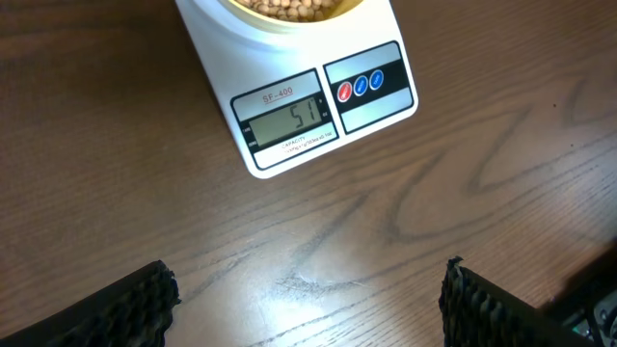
* **the scale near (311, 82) distance along gripper axis:** 16.5 centimeters
* **in-plane offset from the gripper axis to the scale:** 0.0 centimeters to the right, then 3.1 centimeters up
